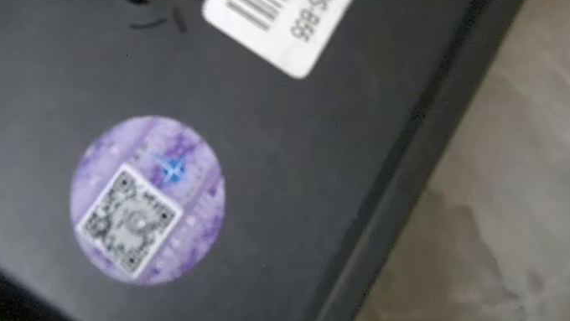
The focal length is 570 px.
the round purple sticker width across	0.024m
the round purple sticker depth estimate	0.088m
